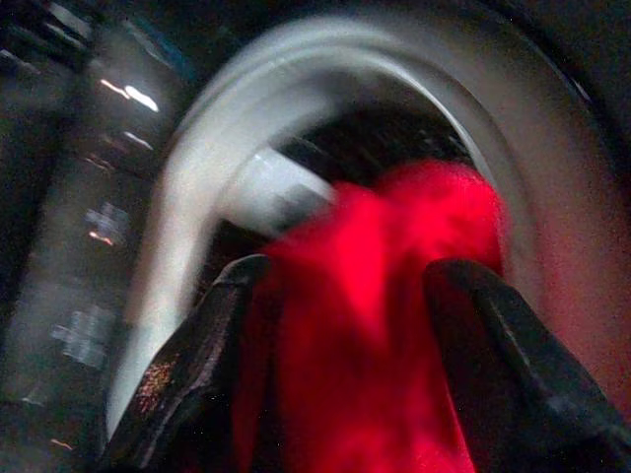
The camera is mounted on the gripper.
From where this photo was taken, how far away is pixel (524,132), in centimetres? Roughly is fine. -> 20
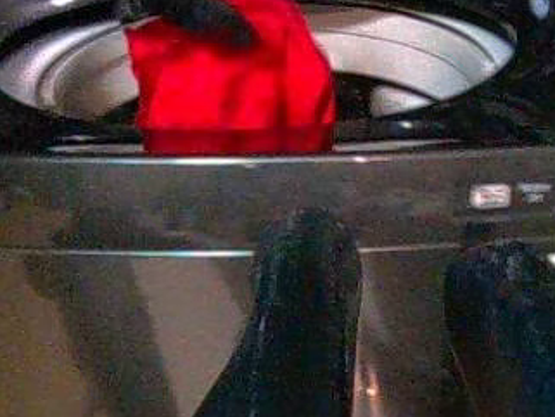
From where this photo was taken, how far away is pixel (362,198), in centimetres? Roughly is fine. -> 32
